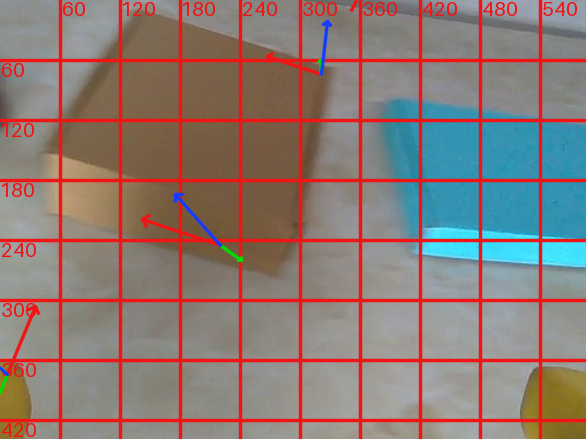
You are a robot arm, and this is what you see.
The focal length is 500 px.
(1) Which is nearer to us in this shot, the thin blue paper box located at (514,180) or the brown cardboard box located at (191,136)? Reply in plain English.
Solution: The brown cardboard box is nearer.
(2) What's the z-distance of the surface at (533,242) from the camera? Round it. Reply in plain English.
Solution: About 14 in from the camera.
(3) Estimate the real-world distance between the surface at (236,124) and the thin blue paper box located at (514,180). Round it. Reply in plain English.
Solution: About 8 in, straight-line.
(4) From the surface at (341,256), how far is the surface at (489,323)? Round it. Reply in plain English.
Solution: About 4 in apart.
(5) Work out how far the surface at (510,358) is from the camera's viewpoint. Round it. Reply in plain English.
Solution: That's 13 in.
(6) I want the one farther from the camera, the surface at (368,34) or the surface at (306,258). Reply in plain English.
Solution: The surface at (368,34) is more distant.
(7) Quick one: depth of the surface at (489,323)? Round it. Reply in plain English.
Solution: The depth is 13 in.
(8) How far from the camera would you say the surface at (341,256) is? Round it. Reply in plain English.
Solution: About 13 in from the camera.
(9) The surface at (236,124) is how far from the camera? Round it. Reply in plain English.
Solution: Roughly 12 in from the viewpoint.
